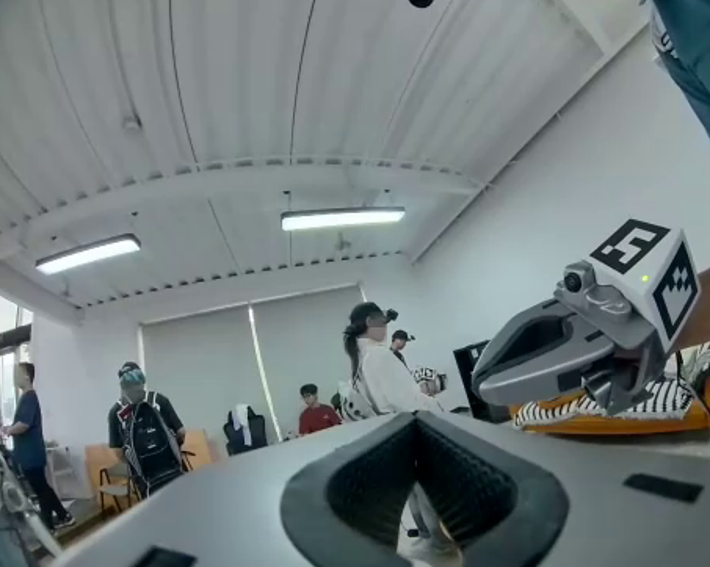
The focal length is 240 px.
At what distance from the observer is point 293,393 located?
10.322 feet

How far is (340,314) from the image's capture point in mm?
3631

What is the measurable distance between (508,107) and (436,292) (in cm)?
267.1

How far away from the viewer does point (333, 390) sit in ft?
10.609

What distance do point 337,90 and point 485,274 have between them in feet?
8.033

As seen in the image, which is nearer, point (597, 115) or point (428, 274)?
point (597, 115)

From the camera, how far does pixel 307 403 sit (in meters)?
2.790

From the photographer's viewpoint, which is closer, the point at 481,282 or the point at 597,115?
the point at 597,115

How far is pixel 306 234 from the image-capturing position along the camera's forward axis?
9.344 feet

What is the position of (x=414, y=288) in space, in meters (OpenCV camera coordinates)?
(0.997, 0.092, 3.895)

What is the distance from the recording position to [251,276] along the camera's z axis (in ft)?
11.193

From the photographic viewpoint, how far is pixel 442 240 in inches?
126.66

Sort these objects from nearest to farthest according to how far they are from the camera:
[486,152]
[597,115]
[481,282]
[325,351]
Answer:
1. [597,115]
2. [486,152]
3. [481,282]
4. [325,351]

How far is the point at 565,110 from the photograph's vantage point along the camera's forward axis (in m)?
1.311

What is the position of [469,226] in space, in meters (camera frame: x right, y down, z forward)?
(1.424, -0.745, 2.713)

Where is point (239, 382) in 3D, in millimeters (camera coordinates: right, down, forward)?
(-1632, 1336, 3069)

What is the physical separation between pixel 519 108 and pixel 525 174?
0.663 meters

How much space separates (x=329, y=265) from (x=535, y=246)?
2829 millimetres

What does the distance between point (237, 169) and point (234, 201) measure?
397 millimetres

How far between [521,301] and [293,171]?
8.488 feet

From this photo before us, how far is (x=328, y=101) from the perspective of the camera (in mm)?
1382

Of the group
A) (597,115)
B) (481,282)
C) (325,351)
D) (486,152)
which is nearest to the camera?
(597,115)
